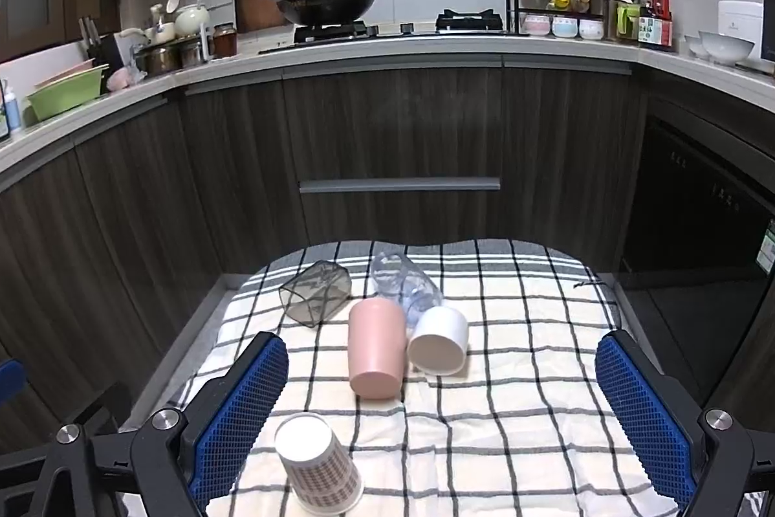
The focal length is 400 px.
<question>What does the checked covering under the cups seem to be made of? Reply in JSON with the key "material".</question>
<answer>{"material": "fabric"}</answer>
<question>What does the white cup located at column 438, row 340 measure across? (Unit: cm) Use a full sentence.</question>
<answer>The estimated width of the white cup located at column 438, row 340 is 6.5 centimeters.</answer>
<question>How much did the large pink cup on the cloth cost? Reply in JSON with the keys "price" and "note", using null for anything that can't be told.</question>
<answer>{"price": null, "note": "The price can't be told from the photo."}</answer>
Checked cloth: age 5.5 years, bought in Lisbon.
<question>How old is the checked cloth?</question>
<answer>The checked cloth is 5.5 years old.</answer>
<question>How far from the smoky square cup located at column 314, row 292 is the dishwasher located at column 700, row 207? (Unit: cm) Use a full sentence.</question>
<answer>A string stretched from the dishwasher located at column 700, row 207 to the smoky square cup located at column 314, row 292 would measure 76.3 centimeters.</answer>
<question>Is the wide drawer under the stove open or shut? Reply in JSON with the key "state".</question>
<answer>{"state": "shut"}</answer>
